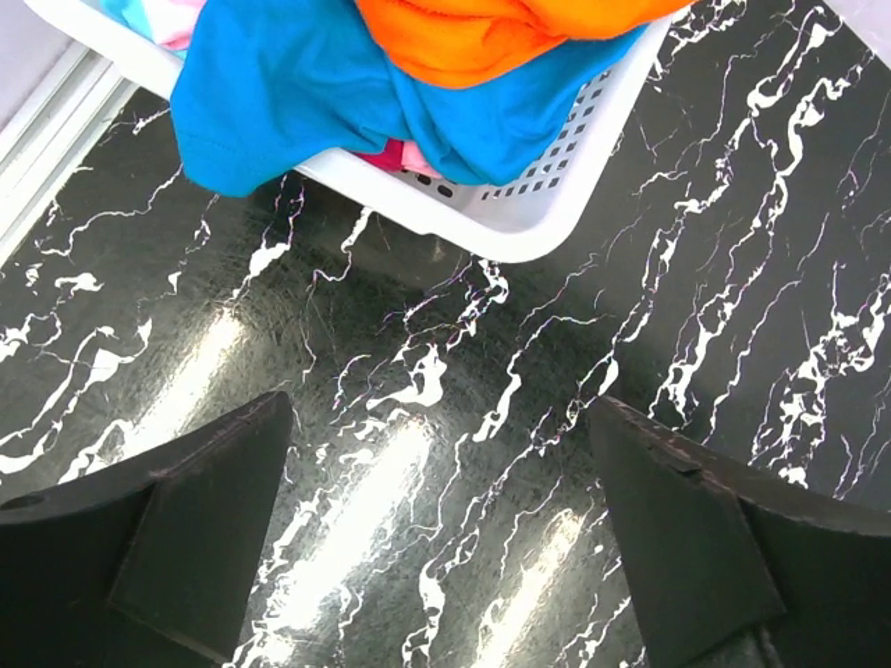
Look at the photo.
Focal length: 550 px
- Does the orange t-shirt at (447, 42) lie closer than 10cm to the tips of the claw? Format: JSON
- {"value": false}
